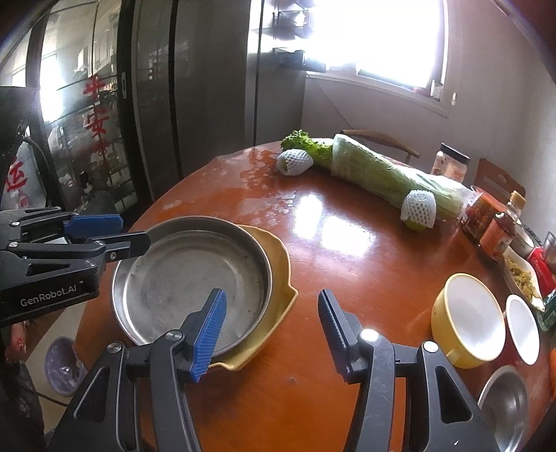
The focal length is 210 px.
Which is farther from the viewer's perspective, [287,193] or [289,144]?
[289,144]

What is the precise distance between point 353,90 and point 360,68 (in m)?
0.187

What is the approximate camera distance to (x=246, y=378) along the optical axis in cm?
14.4

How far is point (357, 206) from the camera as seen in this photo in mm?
346

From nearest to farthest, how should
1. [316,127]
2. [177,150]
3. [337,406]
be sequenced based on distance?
1. [337,406]
2. [177,150]
3. [316,127]

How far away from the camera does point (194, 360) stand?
67 millimetres

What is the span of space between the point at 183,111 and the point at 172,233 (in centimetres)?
99.0

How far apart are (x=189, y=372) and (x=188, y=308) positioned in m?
0.107

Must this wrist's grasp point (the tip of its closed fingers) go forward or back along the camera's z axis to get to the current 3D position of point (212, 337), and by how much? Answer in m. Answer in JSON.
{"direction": "back", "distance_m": 0.039}

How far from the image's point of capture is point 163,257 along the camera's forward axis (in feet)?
0.619

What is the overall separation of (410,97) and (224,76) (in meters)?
1.040

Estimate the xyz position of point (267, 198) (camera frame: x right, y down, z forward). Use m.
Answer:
(-0.012, -0.064, 0.340)

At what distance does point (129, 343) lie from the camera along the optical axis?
0.147m

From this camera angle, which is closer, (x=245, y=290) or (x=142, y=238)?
(x=142, y=238)

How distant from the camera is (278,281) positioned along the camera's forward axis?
16.5 cm

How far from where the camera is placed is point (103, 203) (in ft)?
3.266

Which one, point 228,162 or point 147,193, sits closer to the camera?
point 228,162

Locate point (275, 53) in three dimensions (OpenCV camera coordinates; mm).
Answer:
(6, -829, 697)

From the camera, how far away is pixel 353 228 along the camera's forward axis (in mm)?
297

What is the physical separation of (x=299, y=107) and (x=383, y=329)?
1.325 metres

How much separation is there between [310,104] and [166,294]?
138.8cm

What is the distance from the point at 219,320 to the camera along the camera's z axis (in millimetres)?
103

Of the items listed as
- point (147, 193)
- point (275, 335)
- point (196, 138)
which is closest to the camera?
point (275, 335)

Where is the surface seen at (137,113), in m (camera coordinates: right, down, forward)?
(-0.923, -0.840, 1.045)

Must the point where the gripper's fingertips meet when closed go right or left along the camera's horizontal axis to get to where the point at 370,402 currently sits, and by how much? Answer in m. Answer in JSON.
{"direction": "right", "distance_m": 0.027}

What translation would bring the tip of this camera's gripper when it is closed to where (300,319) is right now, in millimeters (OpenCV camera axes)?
(23, 39, 60)

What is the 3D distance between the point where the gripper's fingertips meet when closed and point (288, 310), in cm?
1.8
